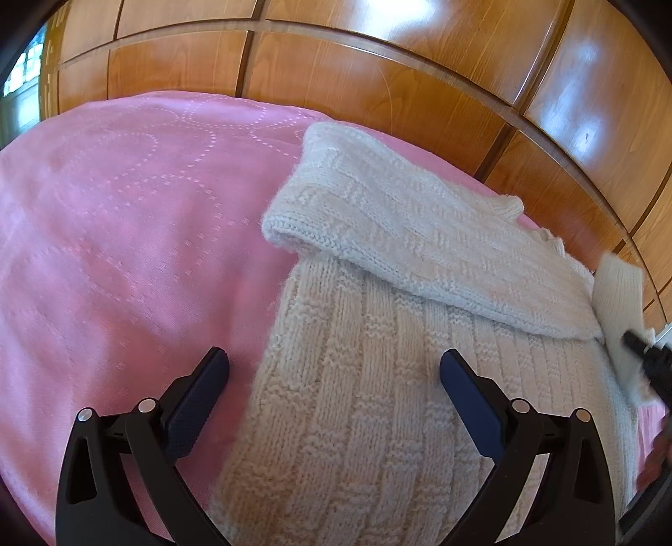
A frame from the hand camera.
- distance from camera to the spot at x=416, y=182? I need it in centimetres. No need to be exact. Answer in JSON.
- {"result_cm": 17}
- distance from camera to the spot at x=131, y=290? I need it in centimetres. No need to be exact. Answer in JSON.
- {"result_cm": 9}
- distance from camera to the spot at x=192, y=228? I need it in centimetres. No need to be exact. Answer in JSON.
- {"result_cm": 12}
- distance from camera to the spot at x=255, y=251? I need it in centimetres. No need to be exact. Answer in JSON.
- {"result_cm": 13}
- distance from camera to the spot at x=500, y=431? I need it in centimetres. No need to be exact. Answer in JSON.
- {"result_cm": 5}
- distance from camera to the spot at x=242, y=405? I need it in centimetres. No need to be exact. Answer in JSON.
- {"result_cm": 8}
